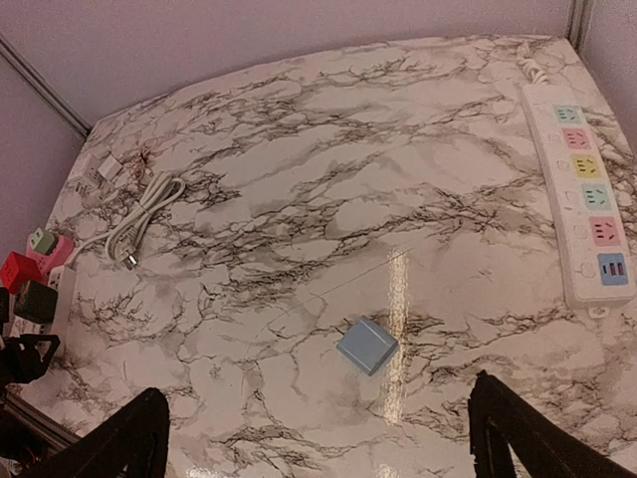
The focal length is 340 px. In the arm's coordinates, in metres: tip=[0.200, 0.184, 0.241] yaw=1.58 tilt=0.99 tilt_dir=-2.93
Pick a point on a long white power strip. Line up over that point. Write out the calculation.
Long white power strip: pixel (598, 273)
Going straight down, the gripper lands at: (388, 408)
Error right in the picture ≈ 0.227 m
Error up in the picture ≈ 0.088 m
Picture right, in the arm's axes = (cos(yaw), sin(yaw)) = (cos(1.58), sin(1.58)) = (-0.009, 1.000)
Picture up, in the arm's axes = (-sin(yaw), cos(yaw)) = (-1.000, -0.009)
Move = error right × picture right + error up × picture up = 0.227 × (-0.009, 1.000) + 0.088 × (-1.000, -0.009) = (-0.090, 0.226) m
Target = tip + move = (0.200, 0.184) + (-0.090, 0.226) = (0.110, 0.410) m
Length of the move = √((-0.090)² + 0.226²) = 0.243 m
Lined up before moving (within 0.02 m)? 0.243 ≥ 0.02, so no
